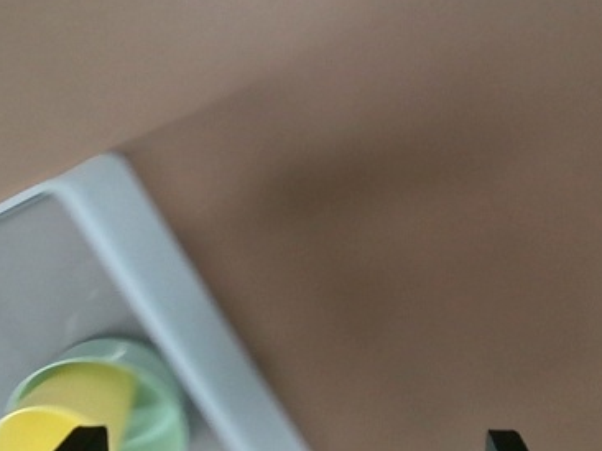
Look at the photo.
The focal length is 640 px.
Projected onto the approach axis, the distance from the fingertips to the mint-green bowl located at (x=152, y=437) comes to 255 mm.
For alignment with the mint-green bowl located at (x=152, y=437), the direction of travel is left.
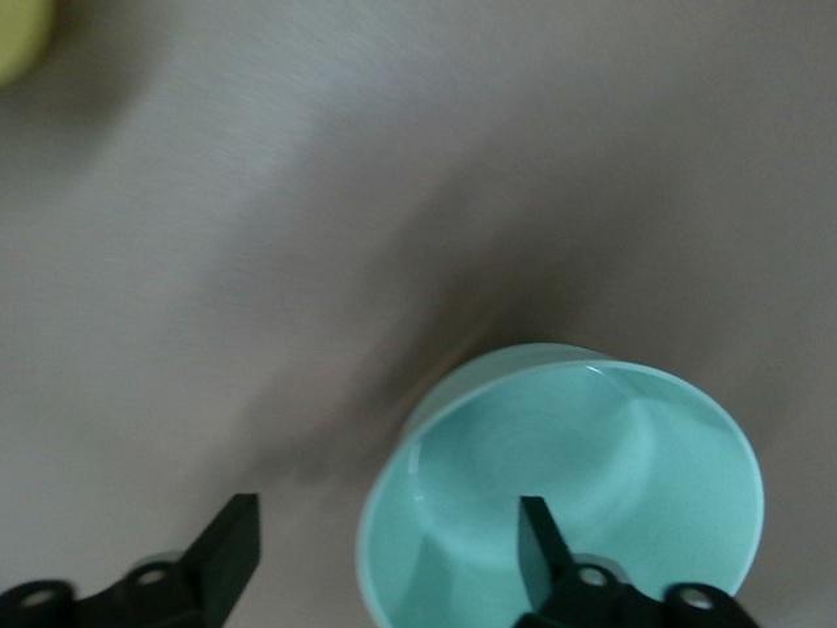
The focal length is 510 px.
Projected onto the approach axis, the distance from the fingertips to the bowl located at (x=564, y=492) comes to 34 mm.
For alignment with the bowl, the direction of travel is right.
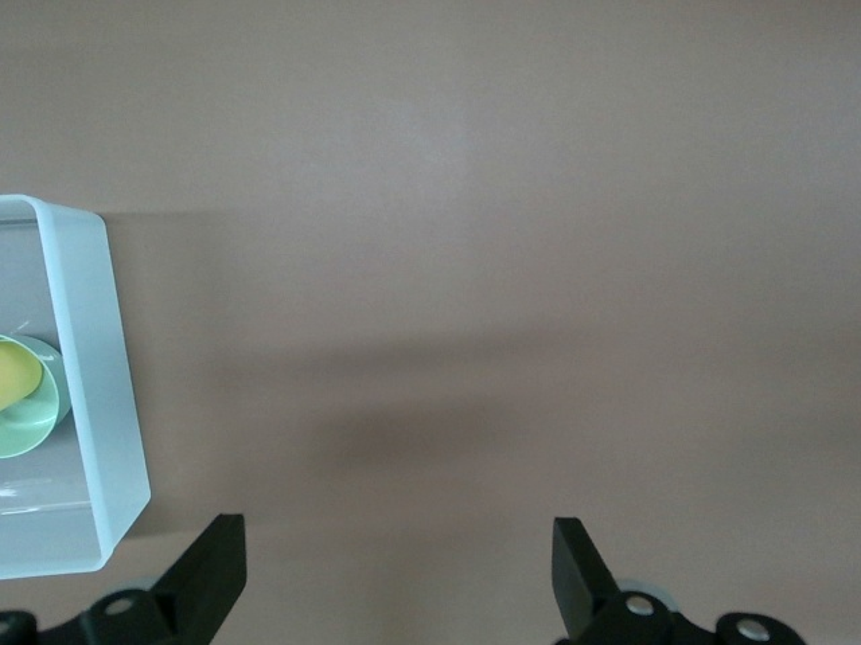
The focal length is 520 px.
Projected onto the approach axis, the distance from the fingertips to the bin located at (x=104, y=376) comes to 320 mm.
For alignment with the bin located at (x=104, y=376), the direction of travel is left.
